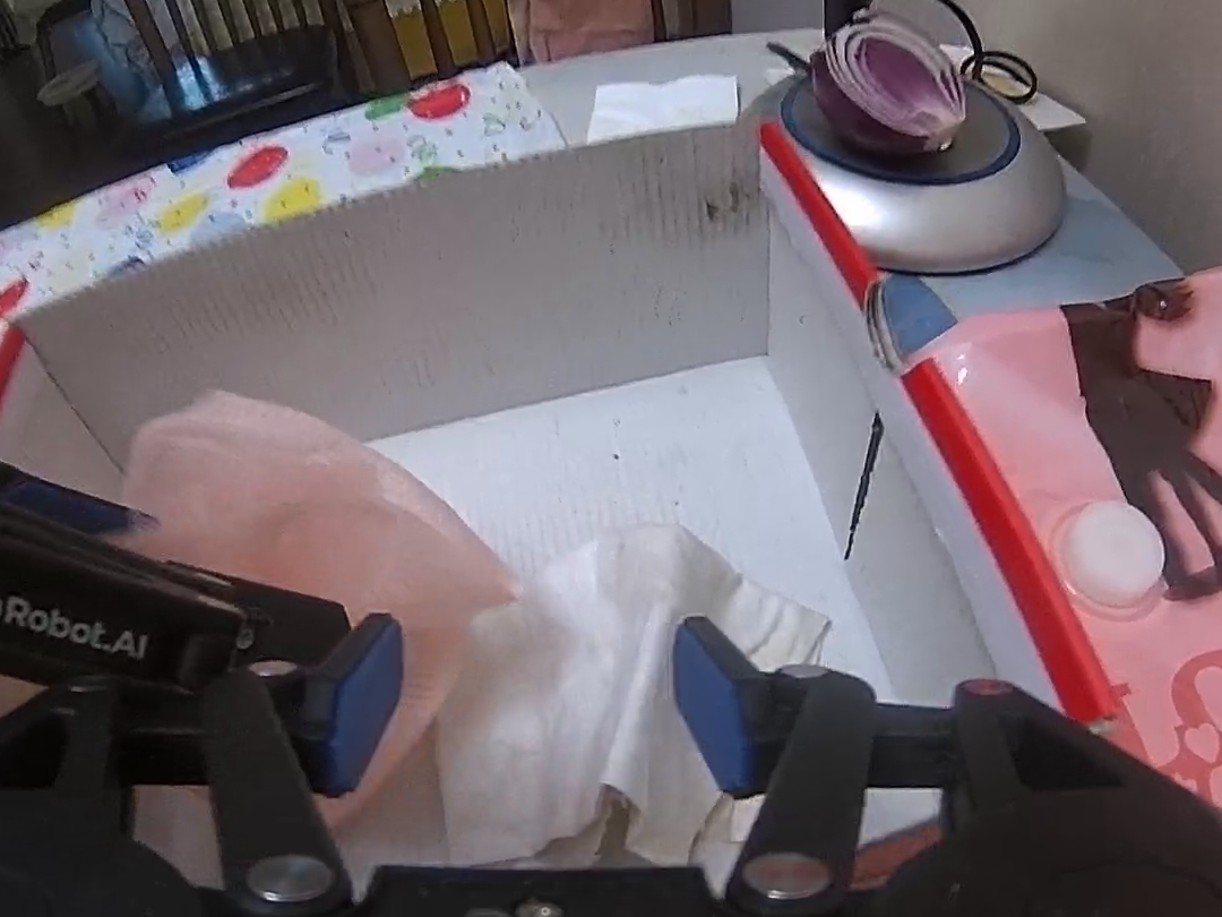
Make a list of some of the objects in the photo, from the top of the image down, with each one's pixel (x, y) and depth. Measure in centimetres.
- cut red onion: [886, 75]; 32.0 cm
- white tissue: [619, 109]; 46.0 cm
- pink plastic bag: [258, 491]; 20.3 cm
- white round cap: [1109, 554]; 22.0 cm

